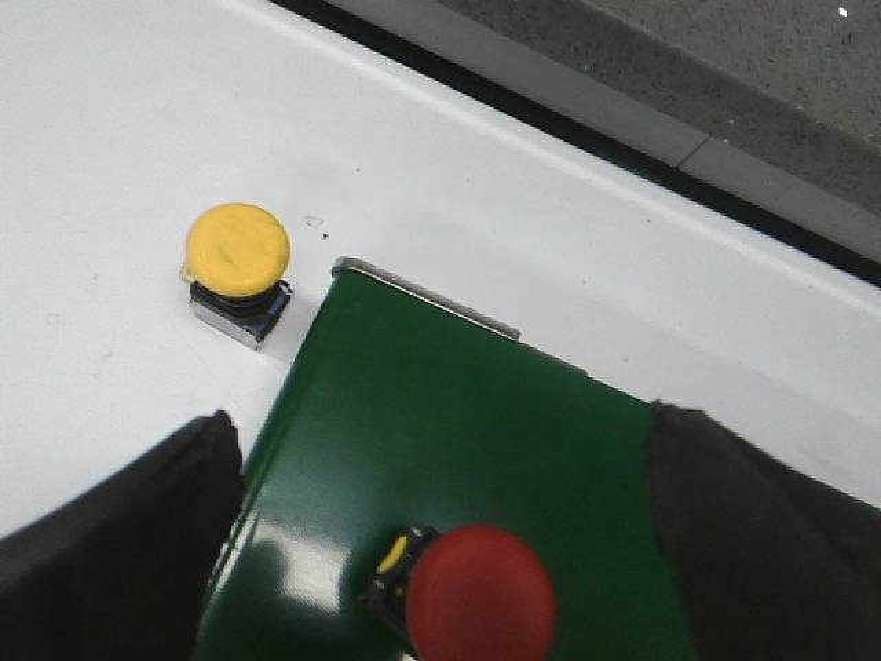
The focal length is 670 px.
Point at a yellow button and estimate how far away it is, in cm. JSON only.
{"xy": [237, 244], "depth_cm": 25.7}
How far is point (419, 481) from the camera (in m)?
0.251
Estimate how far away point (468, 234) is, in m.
0.372
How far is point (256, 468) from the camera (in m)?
0.240
